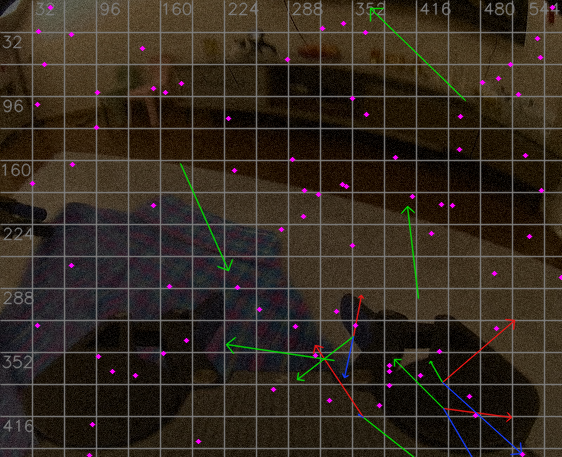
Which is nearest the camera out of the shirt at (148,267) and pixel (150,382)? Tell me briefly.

The closer one is pixel (150,382).

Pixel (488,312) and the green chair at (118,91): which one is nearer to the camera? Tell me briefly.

Should be pixel (488,312).

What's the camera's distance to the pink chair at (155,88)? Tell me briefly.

63.1 inches.

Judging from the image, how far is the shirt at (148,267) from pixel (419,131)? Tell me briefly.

Close to 50.8 inches.

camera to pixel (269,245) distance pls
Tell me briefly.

The camera is 10.1 inches from pixel (269,245).

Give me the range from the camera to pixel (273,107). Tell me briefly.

Around 51.1 inches.

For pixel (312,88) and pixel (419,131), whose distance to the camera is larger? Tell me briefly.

Looks like pixel (312,88).

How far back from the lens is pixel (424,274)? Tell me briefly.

9.0 inches.

